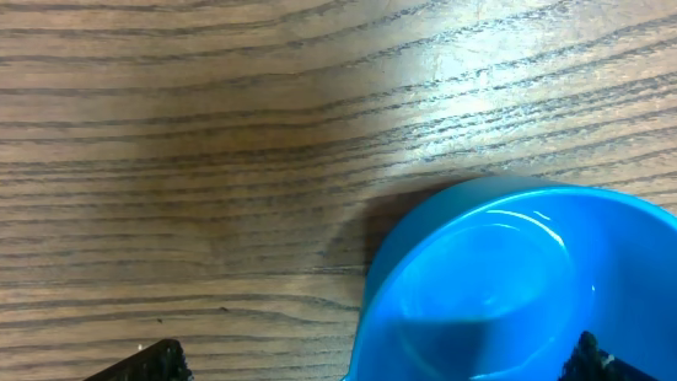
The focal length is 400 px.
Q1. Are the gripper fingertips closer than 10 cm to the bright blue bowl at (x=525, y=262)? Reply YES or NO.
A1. YES

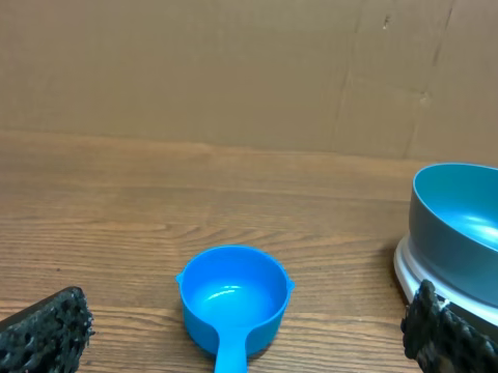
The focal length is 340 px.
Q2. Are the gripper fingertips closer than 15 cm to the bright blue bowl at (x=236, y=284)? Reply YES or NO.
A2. NO

